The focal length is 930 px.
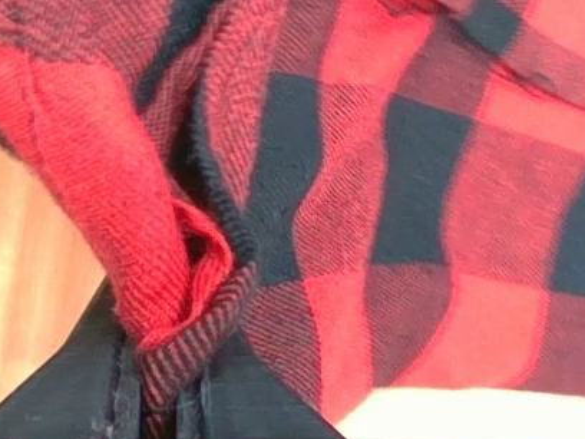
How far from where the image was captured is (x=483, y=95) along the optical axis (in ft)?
0.776

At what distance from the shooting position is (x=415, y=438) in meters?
0.259

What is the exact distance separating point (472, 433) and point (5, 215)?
0.475ft

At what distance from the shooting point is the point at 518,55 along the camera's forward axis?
0.769 ft

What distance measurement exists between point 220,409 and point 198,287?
2.6 cm

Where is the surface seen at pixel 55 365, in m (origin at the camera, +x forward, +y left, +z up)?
(0.104, 0.027, -0.017)

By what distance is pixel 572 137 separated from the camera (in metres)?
0.252

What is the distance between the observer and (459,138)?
0.772 ft

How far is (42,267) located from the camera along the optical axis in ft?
0.669

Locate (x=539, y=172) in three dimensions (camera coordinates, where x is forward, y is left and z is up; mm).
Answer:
(250, -63, 12)

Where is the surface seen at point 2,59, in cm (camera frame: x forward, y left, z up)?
(11.2, 3.6, 2.0)

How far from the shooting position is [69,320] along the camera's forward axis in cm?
20.9

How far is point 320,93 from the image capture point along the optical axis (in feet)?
0.681

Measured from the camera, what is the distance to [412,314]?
0.775 feet

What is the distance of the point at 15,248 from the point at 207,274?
0.097 m
